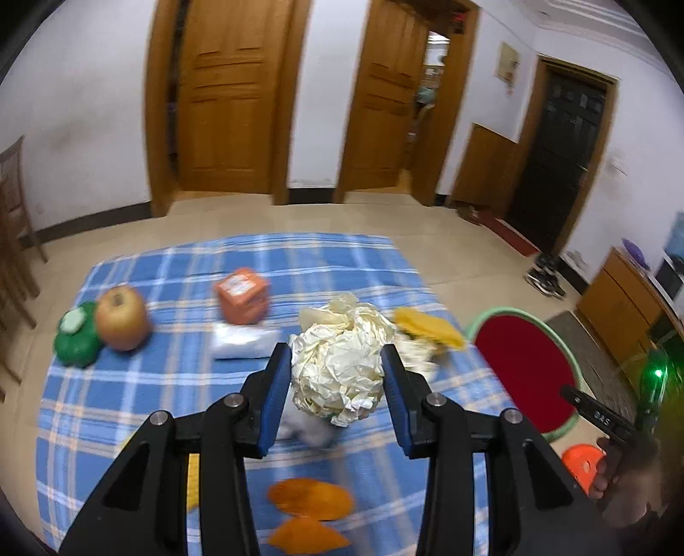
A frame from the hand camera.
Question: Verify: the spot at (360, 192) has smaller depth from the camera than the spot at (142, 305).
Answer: nope

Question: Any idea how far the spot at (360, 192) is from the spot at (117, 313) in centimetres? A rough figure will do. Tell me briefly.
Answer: 221 centimetres or so.

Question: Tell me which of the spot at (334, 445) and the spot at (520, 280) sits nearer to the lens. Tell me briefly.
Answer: The spot at (334, 445).

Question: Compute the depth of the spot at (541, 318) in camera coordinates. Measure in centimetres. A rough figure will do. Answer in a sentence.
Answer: It's roughly 124 centimetres from the lens.

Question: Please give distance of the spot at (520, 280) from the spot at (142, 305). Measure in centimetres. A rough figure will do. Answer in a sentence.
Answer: They're about 200 centimetres apart.

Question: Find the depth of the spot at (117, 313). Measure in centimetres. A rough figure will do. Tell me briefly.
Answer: 19 centimetres, roughly.

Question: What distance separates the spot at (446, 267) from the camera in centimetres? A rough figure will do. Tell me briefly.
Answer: Around 149 centimetres.

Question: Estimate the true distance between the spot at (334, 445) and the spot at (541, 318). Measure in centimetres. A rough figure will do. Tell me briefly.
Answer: Looks like 162 centimetres.

